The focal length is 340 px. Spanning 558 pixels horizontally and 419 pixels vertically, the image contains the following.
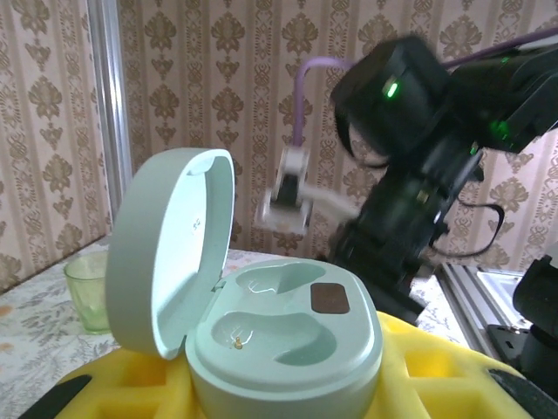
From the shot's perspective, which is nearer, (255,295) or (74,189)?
(255,295)

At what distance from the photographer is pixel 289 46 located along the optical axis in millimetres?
641

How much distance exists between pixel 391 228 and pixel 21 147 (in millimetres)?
611

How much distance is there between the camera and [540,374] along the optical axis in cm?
37.7

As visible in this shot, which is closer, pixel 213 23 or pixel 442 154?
pixel 442 154

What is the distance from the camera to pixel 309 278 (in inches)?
3.81

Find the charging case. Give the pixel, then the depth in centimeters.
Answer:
(288, 331), 7.1 centimeters

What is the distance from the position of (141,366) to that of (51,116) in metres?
0.694

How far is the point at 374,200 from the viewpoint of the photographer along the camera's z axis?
0.826 feet

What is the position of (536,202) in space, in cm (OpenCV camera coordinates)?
(48.5, -1.4, 64.0)

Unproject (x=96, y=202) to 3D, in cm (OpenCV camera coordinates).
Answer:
(-40.9, -1.8, 74.3)

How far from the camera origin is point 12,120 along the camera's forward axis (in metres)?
0.538

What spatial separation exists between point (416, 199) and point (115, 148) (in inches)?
27.21

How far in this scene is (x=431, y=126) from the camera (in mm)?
234

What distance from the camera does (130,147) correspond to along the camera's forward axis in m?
0.769

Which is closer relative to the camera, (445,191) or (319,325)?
(319,325)

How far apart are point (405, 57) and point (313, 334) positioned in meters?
0.211

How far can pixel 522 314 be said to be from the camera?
1.266 ft
